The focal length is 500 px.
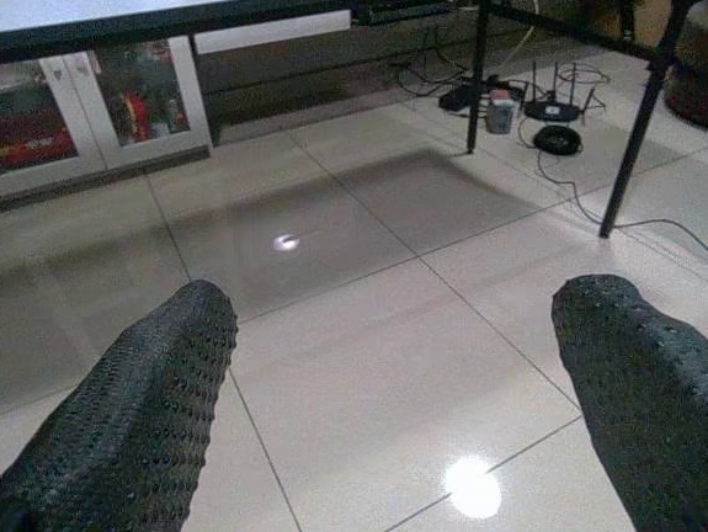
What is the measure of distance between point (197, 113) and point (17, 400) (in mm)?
983

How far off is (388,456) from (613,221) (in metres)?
0.84

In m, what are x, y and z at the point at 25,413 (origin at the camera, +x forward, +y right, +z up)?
(0.944, -0.627, -0.281)

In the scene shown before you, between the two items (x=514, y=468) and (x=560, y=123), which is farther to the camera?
(x=560, y=123)

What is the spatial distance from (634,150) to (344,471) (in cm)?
94.2

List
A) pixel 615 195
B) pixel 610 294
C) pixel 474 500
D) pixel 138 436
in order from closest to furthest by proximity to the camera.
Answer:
pixel 138 436 → pixel 610 294 → pixel 474 500 → pixel 615 195

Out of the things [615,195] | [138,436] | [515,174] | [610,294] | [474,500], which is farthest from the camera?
[515,174]

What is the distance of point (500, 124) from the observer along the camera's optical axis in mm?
1750

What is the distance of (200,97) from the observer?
1.56m

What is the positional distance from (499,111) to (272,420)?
1.32 m

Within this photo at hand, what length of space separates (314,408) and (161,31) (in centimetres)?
66.1

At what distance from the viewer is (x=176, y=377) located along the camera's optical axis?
0.240 feet

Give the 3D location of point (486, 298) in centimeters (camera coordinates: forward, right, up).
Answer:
(113.1, 29.7, -7.4)

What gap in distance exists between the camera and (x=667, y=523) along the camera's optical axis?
2.63 inches

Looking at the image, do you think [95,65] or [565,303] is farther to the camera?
[95,65]

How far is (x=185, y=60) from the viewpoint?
1478 millimetres

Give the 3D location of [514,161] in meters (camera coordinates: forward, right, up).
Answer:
(1.598, 0.507, 0.331)

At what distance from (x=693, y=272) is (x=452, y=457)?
77.5 centimetres

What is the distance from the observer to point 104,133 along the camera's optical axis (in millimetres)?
1479

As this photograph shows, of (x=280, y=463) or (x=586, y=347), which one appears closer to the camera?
(x=586, y=347)

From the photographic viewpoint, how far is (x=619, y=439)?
7.8 centimetres

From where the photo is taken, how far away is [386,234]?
1.33m

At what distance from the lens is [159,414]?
6.7 cm
